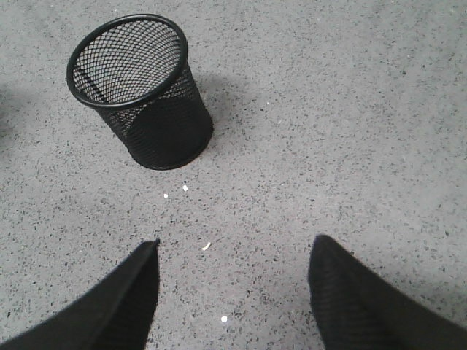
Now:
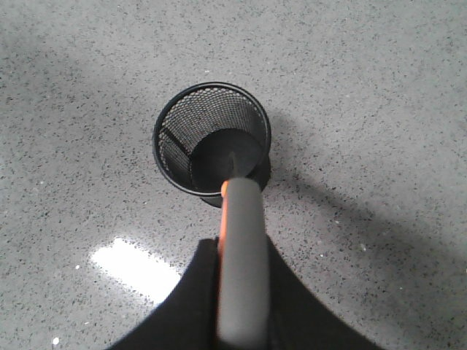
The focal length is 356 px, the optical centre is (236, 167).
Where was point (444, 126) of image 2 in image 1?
[367, 46]
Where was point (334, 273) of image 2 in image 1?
[300, 198]
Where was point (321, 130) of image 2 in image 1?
[254, 78]
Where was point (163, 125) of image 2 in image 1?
[79, 64]
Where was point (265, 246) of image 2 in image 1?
on the gripper
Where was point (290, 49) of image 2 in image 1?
[210, 26]
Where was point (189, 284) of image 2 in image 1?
on the gripper
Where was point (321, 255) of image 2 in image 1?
[282, 185]
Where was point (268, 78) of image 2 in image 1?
[194, 51]
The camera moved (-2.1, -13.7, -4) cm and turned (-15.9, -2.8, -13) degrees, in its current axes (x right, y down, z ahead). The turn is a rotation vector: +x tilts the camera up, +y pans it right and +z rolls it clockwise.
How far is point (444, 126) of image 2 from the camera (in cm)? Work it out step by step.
Match in image 1: (367, 46)
Lens distortion: small
Without the rotation = (367, 46) rotated by (15.9, 2.8, 13) degrees = (447, -40)
Parallax in y = -40 - 126 = -166 px
Pixels from centre = -40 - 167 = -207 px
Depth = (focal length * move down - pixels from centre * move ahead) / parallax = (356 * (-13.7) - (-207) * (-4)) / (-166) = (-4877.2 - 828) / (-166) = -5705.2 / (-166) = 34.4 cm
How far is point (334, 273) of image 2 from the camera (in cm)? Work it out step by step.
Match in image 1: (300, 198)
Lens distortion: small
Without the rotation = (300, 198) rotated by (15.9, 2.8, 13) degrees = (321, 115)
Parallax in y = 115 - 273 = -158 px
Pixels from centre = 115 - 167 = -52 px
Depth = (focal length * move down - pixels from centre * move ahead) / parallax = (356 * (-13.7) - (-52) * (-4)) / (-158) = (-4877.2 - 208) / (-158) = -5085.2 / (-158) = 32.2 cm
